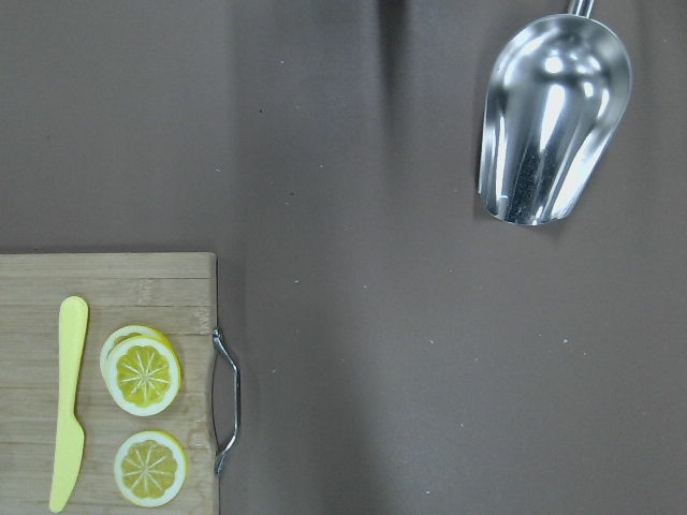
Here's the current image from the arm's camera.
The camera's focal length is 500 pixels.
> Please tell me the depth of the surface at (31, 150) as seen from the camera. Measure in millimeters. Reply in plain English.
From where the picture was taken, the surface at (31, 150) is about 416 millimeters away.
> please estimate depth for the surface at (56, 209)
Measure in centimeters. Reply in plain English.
The surface at (56, 209) has a depth from the camera of 41.4 centimeters.
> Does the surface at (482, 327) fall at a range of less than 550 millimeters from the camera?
yes
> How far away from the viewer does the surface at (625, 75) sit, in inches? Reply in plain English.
The depth of the surface at (625, 75) is 13.4 inches.
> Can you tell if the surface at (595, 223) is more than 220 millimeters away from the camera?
yes
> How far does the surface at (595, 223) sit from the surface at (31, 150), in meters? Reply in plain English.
Between the surface at (31, 150) and the surface at (595, 223), the distance is 0.462 meters.
